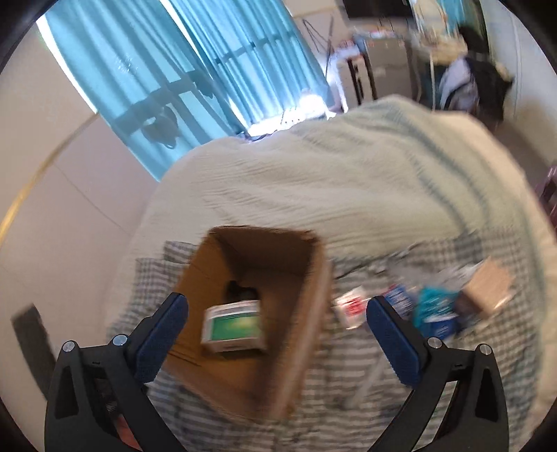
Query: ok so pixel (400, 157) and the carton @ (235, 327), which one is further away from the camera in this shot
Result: pixel (400, 157)
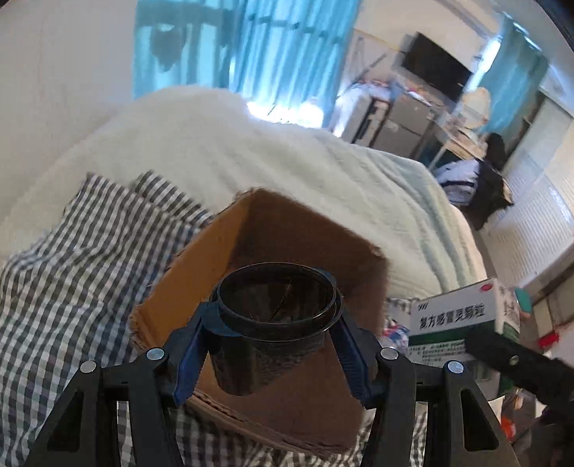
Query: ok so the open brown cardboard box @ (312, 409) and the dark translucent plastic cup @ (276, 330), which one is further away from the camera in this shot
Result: open brown cardboard box
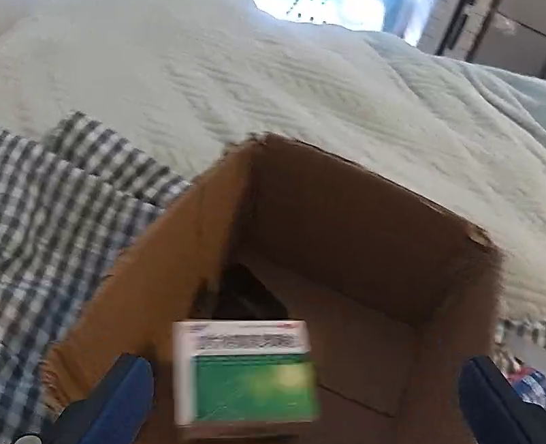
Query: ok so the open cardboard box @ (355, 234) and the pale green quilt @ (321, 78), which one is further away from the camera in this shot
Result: pale green quilt
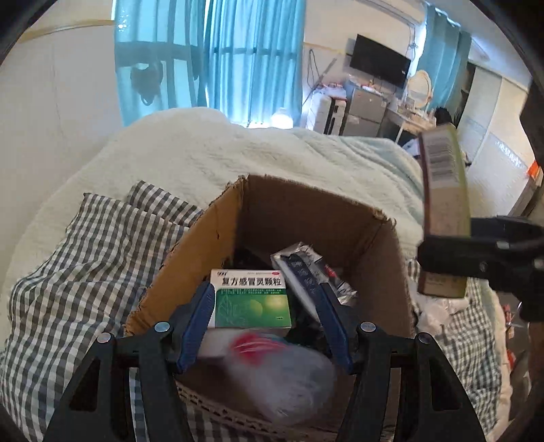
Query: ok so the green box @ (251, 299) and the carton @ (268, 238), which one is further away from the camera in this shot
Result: carton
